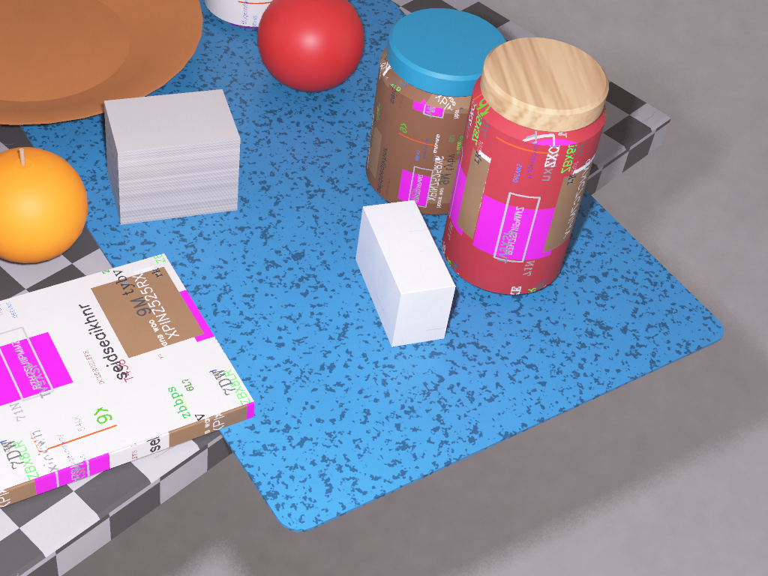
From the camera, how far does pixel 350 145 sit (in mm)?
844

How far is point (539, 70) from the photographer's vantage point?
0.687 metres

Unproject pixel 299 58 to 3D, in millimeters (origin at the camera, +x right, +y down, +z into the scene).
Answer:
(-55, -150, 835)

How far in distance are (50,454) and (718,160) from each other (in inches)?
66.98

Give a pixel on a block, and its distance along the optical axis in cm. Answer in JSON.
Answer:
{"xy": [172, 155], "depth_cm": 74.1}

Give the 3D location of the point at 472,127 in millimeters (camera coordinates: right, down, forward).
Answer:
(48, -87, 699)

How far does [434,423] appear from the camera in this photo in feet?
2.260

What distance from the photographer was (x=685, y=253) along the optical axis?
77.57 inches

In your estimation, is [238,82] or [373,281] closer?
[373,281]

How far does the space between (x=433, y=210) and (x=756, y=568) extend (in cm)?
97.7

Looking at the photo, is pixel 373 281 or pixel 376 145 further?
pixel 376 145

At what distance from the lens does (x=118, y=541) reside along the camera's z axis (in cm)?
150.2

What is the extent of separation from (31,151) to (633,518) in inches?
43.02

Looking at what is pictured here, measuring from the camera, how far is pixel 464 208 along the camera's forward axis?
73.1 cm

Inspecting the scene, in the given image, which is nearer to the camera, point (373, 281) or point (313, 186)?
point (373, 281)

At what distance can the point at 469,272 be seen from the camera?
753 millimetres

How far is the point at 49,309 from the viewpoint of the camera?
0.697 metres

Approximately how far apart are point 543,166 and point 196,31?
303 mm
